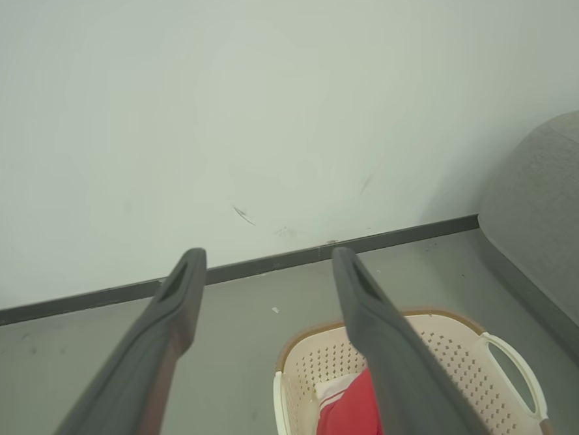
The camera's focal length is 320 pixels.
- What's the z-distance of the spot at pixel (271, 141) from the camera in cm?
= 55.0
- What's the spatial distance between the spot at pixel (389, 351) and the spot at pixel (271, 141) in cm?
= 50.6
- What's the camera depth reading for the spot at pixel (357, 231) in cm?
= 72.8
- Where along the depth axis is the spot at pixel (190, 66), counting from the camera in cm?
= 45.0
- Give the 3D distance separating the spot at pixel (190, 66) and the spot at pixel (283, 431). Use cm.
= 47.8
- Tell me how far into the scene the spot at pixel (389, 351) sits, measured from the camera. Use cm.
= 7.2
- How much farther from the camera is the spot at pixel (256, 40) than the spot at pixel (283, 431) in cm?
= 11.1
- What's the distance from my viewpoint to the spot at pixel (320, 278) in cm?
= 71.2
